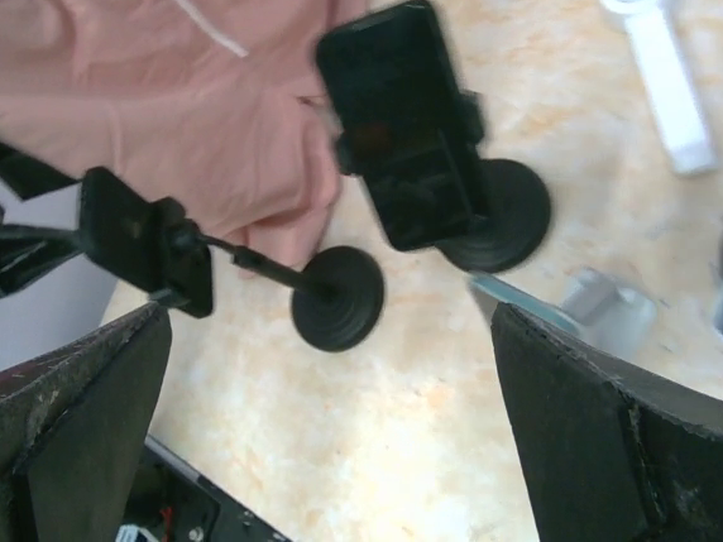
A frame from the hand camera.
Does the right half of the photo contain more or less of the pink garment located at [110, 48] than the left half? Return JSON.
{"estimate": "less"}
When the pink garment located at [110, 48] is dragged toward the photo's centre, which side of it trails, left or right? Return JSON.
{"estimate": "left"}
